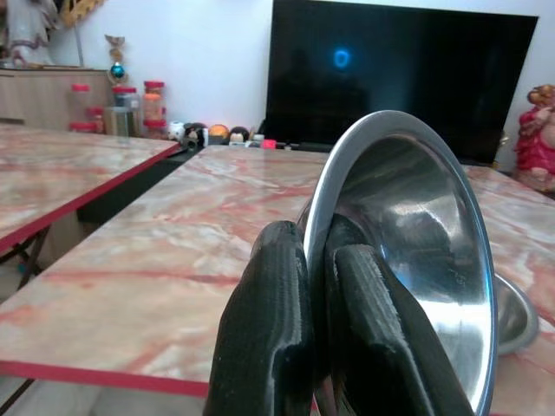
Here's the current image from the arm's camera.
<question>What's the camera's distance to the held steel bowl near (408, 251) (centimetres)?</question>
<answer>17.6</answer>
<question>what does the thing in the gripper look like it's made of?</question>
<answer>it looks like shiny metal, probably stainless steel.</answer>
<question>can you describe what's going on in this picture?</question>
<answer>a dark two-fingered gripper is holding up a shiny bowl over a pinkish marble-patterned table, with another bowl resting behind it. at the back there's a big black screen against a pale wall, plus some jars, small figures and a red and gold statue.</answer>
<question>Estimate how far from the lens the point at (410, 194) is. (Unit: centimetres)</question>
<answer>16.5</answer>
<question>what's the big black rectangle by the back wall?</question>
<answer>it looks like a flat screen tv that's switched off.</answer>
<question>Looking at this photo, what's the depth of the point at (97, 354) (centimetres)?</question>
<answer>29.7</answer>
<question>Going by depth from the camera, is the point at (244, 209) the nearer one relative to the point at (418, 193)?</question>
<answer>No</answer>
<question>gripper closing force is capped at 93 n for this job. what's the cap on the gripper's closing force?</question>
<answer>it's capped at 93 n.</answer>
